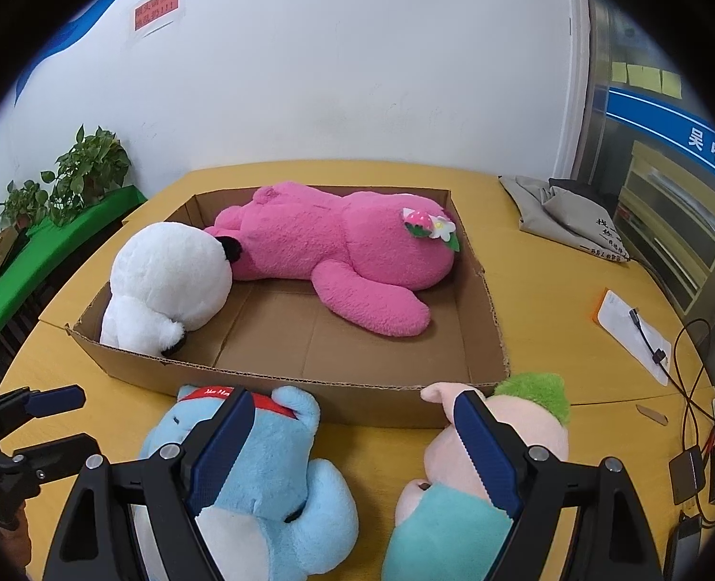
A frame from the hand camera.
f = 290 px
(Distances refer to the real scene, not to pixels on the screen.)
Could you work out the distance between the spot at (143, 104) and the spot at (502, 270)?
roughly 49.6 inches
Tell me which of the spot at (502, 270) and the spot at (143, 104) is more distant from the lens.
The spot at (143, 104), it's more distant.
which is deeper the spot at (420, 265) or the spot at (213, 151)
Probably the spot at (213, 151).
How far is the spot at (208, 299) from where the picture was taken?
It's about 11.1 inches away.
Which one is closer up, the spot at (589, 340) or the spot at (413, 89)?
The spot at (589, 340), I think.
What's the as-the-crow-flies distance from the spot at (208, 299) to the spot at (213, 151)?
approx 32.7 inches
